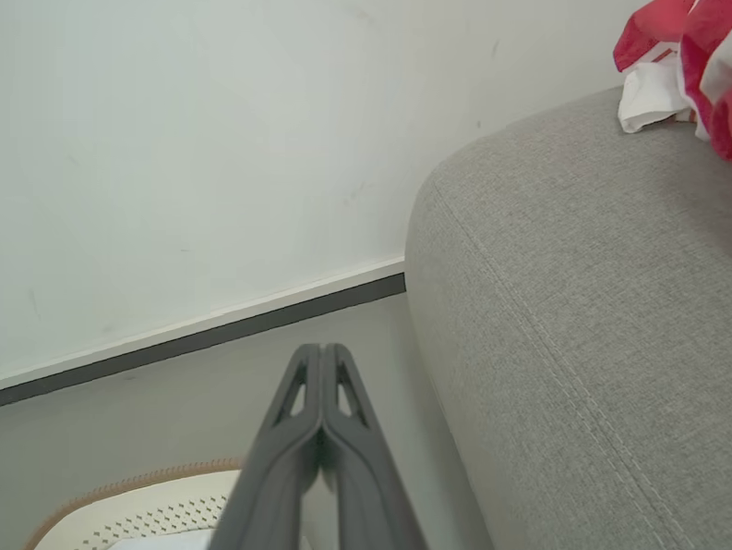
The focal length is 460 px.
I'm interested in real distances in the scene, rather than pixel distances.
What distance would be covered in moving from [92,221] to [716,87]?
2.365 ft

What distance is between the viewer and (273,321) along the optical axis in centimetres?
80.8

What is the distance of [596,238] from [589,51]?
1.625 feet

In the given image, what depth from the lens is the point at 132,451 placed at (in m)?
0.660

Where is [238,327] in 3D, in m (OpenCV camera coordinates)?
(-0.235, 0.096, 0.803)

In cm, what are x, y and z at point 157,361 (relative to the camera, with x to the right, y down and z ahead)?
(-40.2, 16.5, 82.0)

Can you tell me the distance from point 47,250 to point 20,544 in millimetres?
442

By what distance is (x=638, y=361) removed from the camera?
207mm

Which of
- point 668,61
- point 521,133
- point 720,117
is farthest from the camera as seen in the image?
point 521,133

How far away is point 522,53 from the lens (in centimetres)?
63.5

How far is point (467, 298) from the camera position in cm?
31.8

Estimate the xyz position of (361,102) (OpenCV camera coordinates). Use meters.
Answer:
(-0.009, -0.231, 0.635)

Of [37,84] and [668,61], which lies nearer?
[668,61]

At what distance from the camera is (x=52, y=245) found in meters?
0.667

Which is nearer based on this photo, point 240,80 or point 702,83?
point 702,83

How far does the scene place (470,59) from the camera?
628 mm

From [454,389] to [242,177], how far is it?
470 mm

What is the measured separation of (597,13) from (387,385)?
0.561 metres

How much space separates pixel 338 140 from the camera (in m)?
0.657

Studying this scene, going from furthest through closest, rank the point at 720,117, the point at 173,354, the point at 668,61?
the point at 173,354 > the point at 668,61 > the point at 720,117

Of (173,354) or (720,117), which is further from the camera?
(173,354)

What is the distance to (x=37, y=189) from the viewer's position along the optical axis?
2.030 feet

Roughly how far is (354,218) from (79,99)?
1.338 feet
